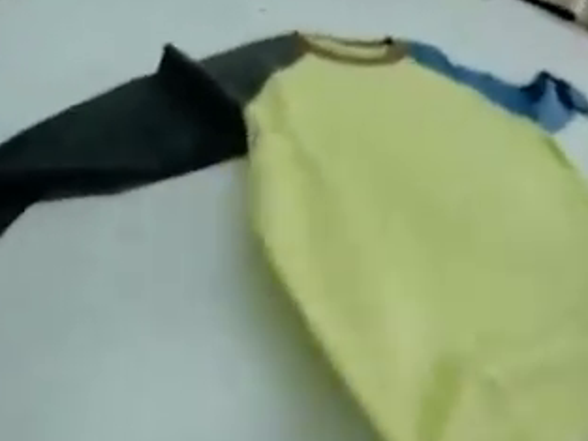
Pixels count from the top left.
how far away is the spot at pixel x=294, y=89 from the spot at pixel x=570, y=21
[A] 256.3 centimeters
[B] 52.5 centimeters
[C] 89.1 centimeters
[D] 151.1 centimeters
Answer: [D] 151.1 centimeters
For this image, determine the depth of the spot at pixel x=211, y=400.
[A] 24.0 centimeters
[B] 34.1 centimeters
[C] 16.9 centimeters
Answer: [C] 16.9 centimeters
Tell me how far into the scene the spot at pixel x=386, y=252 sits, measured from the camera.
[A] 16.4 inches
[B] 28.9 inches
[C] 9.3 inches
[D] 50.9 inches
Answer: [C] 9.3 inches
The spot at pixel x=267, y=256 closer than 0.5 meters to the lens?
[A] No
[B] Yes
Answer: [B] Yes
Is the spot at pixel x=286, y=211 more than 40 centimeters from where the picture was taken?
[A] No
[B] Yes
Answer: [A] No
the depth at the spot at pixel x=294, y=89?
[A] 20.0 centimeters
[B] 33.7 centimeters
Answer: [B] 33.7 centimeters
